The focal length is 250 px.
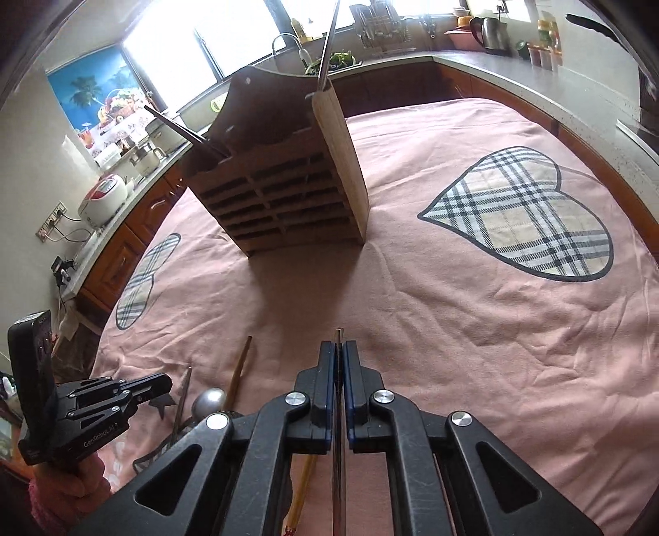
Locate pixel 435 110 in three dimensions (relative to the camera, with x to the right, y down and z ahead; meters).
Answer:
(0.193, -0.331, 0.377)

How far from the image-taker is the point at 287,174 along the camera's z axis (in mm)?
181

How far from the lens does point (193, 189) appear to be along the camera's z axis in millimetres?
204

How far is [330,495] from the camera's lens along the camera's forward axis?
0.371ft

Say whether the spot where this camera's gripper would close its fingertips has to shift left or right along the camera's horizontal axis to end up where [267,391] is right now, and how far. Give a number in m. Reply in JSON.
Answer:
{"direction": "left", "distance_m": 0.051}

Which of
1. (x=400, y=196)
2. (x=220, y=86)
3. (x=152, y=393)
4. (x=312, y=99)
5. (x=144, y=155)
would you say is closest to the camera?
(x=312, y=99)

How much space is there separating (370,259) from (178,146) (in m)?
1.747

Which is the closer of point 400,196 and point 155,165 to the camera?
point 400,196

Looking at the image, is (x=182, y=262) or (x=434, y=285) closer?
(x=434, y=285)

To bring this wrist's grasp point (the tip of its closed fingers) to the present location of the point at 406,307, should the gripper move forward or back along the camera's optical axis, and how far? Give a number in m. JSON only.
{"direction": "forward", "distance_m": 0.046}

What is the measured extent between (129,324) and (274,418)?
0.391 metres

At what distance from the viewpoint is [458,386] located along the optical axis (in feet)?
0.419

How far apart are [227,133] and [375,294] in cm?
17.1

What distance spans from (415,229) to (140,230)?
4.033 ft

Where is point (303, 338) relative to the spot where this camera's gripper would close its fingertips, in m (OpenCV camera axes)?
(-0.025, 0.006, 0.059)

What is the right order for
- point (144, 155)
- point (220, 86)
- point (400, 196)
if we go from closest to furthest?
point (400, 196) → point (144, 155) → point (220, 86)

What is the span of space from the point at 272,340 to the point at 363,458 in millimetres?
115

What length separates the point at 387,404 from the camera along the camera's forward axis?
70 millimetres

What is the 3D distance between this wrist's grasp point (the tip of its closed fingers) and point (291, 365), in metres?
0.063

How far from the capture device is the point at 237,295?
9.58 inches

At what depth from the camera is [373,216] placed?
24.7cm

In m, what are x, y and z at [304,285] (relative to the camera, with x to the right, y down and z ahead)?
(-0.027, 0.002, 0.221)

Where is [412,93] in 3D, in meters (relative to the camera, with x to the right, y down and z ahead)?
(0.373, -0.906, 0.927)

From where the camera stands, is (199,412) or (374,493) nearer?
(374,493)

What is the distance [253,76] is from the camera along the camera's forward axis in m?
0.162

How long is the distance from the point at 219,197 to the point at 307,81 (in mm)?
132

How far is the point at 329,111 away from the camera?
0.518ft
